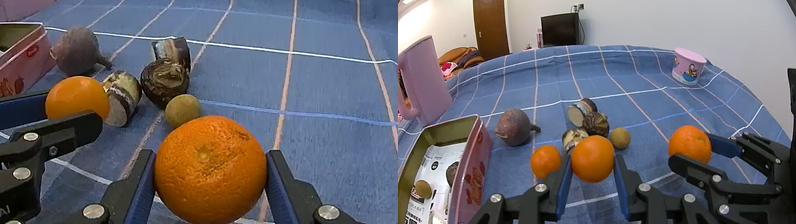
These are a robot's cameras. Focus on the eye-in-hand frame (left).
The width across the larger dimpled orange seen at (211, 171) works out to 4.4 cm.
